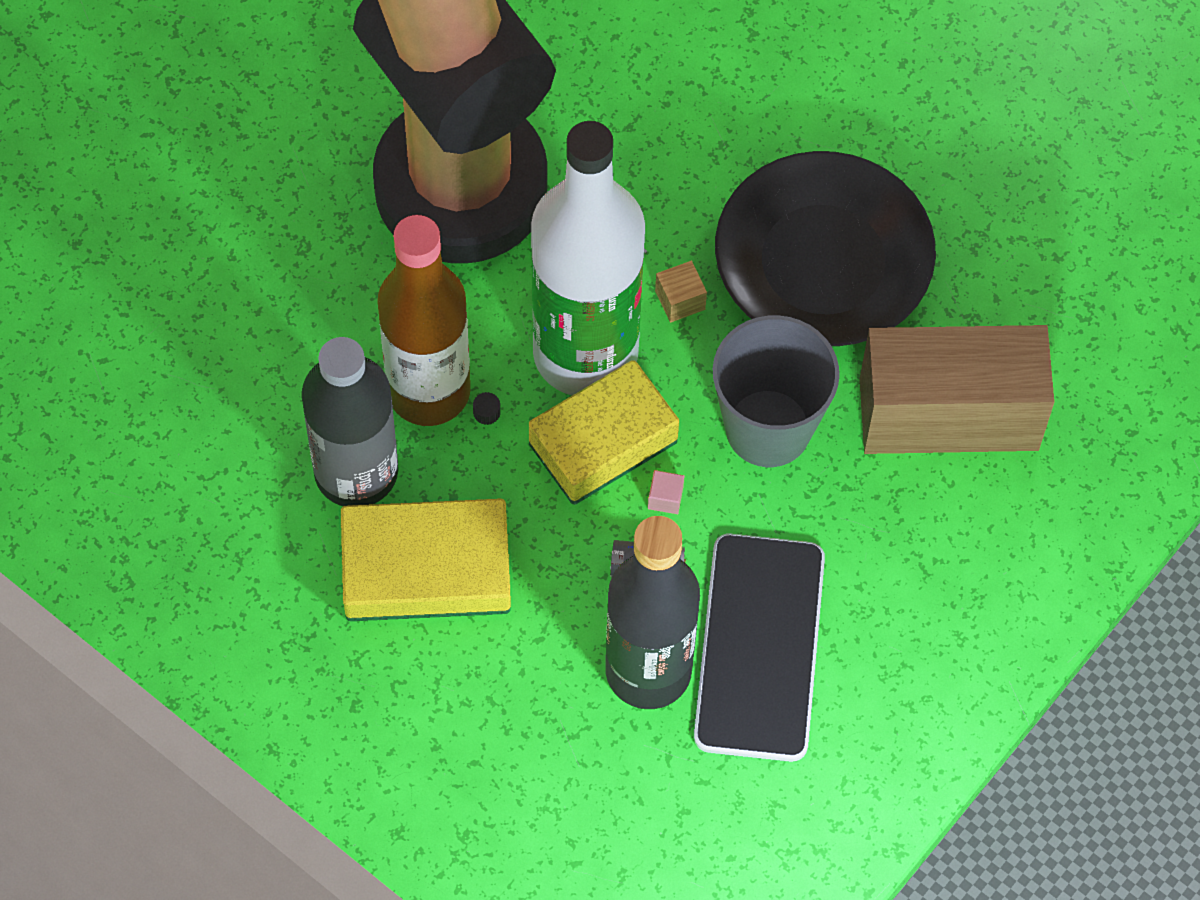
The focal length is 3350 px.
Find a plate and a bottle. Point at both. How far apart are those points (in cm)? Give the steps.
Plate: pixel (826, 245), depth ≈ 244.2 cm
Bottle: pixel (586, 267), depth ≈ 221.9 cm
Offset across the image ≈ 17.6 cm
Depth offset = 244.2 - 221.9 = 22.3 cm
Total distance = sqrt(offset across the image^2 + depth offset^2) = sqrt(17.6^2 + 22.3^2) = 28.4 cm
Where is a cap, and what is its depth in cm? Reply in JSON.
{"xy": [486, 408], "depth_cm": 237.4}
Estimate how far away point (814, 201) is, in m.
2.456
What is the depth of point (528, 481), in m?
2.366
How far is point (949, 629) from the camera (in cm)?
232.3
